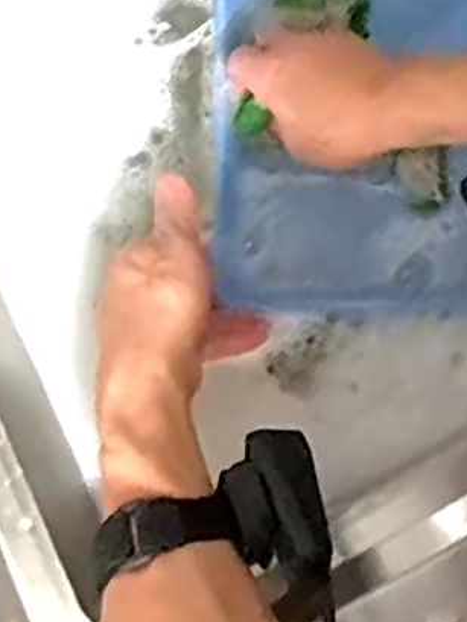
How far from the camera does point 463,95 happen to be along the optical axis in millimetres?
411

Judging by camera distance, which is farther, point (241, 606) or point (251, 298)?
point (251, 298)

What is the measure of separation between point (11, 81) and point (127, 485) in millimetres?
337

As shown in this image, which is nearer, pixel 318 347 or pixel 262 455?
pixel 262 455

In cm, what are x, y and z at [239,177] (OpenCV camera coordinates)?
(0.4, -9.0, 57.9)

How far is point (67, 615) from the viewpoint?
1.564ft

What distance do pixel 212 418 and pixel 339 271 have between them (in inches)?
4.87

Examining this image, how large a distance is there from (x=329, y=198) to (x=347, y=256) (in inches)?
1.62

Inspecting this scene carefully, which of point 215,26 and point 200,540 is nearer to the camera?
point 200,540

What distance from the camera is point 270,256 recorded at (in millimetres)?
575

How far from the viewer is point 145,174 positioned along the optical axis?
1.959ft

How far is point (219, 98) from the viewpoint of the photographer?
591 mm

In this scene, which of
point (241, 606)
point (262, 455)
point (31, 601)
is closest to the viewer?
point (241, 606)

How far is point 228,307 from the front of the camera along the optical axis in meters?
0.571

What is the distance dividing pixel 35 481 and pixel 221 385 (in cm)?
12.4

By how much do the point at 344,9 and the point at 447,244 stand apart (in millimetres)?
184

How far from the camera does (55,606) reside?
0.478 metres

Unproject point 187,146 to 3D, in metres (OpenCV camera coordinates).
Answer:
(-0.031, -0.113, 0.596)

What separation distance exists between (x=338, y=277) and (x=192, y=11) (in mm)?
214

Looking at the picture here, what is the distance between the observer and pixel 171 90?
1.968 ft

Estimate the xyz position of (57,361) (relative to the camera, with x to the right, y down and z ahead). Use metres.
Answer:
(-0.109, 0.029, 0.579)

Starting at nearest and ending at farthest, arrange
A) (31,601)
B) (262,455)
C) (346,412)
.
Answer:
(262,455)
(31,601)
(346,412)

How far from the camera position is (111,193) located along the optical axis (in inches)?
23.66
